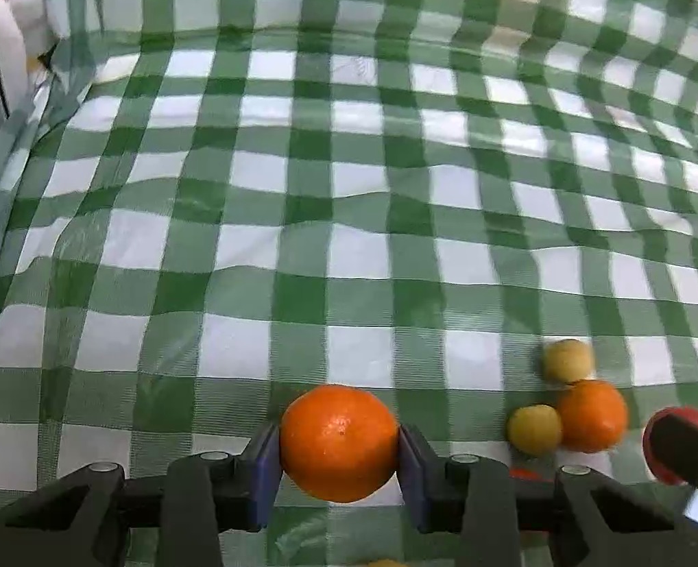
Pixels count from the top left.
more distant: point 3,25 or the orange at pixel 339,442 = point 3,25
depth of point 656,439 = 152 millimetres
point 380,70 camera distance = 371 millimetres
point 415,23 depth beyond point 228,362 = 130 millimetres
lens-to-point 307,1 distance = 343 millimetres
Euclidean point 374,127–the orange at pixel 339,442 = 252 millimetres
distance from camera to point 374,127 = 335 millimetres
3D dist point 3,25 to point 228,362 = 246 millimetres
